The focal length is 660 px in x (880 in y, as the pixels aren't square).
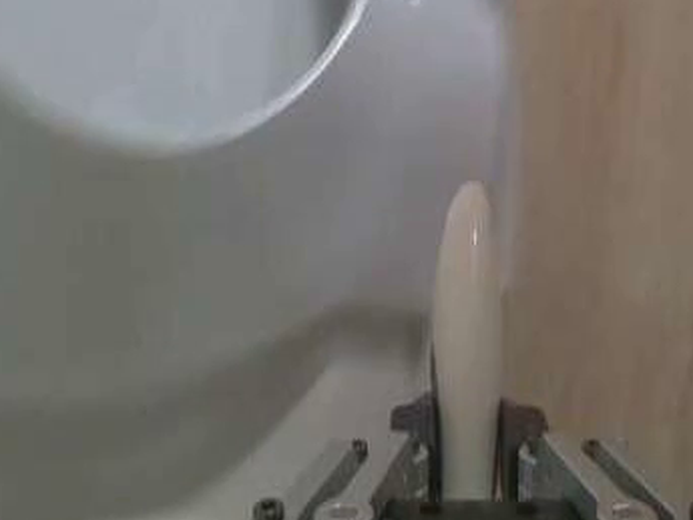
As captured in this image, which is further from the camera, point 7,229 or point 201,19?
point 201,19

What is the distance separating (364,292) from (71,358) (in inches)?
4.65

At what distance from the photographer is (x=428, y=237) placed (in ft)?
1.027

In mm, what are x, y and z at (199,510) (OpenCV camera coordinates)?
(-59, 77, 280)

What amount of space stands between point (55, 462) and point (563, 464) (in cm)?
19.0

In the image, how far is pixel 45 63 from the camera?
275mm

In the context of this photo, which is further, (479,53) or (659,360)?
(659,360)

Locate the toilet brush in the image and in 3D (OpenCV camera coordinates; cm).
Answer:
[467,314], at (3.4, 1.1, 18.3)

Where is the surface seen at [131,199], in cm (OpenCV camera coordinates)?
(-7.2, -1.6, 23.2)

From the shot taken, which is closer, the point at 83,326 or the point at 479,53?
the point at 83,326

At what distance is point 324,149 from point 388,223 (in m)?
0.045

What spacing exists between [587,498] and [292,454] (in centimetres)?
19.0

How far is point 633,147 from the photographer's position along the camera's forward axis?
62.7 cm

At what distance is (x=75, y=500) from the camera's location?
259 mm

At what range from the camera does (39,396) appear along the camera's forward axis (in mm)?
241

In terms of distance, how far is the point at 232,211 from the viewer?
250 millimetres

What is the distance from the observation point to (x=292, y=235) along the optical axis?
0.267 m

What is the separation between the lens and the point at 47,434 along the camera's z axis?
24.9 cm
